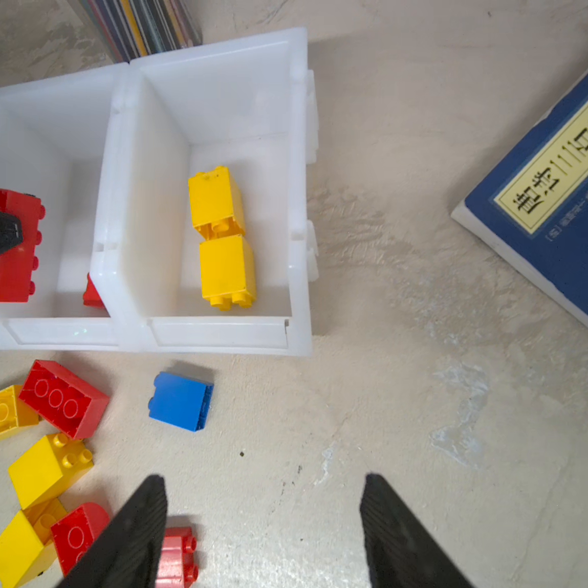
A pointer held at the blue lego at <179, 404> should indicate the red oblong lego at <60, 395>. Which way in the image does it aim horizontally, right or left?
left

Of the left or right border of the picture, which does the blue lego at <179, 404> sit away from?
right

Suppose a coordinate system puts the yellow lego at <213, 190> at a lower x than the red oblong lego at <60, 395>. Toward which image side, right or left, does x increase?
left

